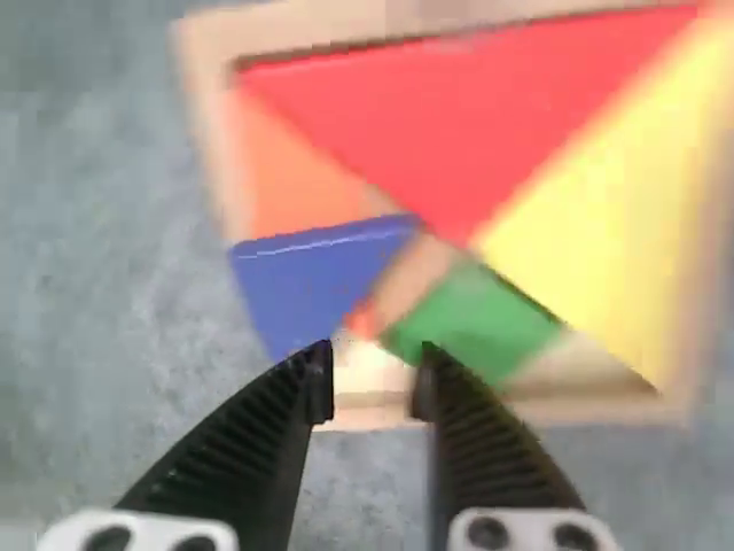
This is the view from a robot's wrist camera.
Prompt: The green square @ (470,323) — depth in meters?
Response: In camera coordinates, the green square @ (470,323) has a depth of 0.141 meters.

Prompt: Quick one: the spot at (423,491) nearer the lens than the spot at (469,301)?
Response: No

Prompt: Quick sanity check: the spot at (643,62) more than 0.05 meters out from the camera?
Response: Yes

Prompt: How far from the camera would you say the spot at (692,487) is in meters?
Response: Measured from the camera, the spot at (692,487) is 0.172 meters away.

Prompt: Measure the green square @ (470,323) to the spot at (145,55), straight line. Measure in meters.
Response: Measured point to point, the green square @ (470,323) and the spot at (145,55) are 0.106 meters apart.

Prompt: Tell which is farther away: the spot at (168,432) or the spot at (145,55).
Response: Of the spot at (168,432) and the spot at (145,55), the more remote from the camera is the spot at (168,432).

Prompt: What distance separates the spot at (95,158) from the camera in meters?
Response: The depth of the spot at (95,158) is 0.138 meters.

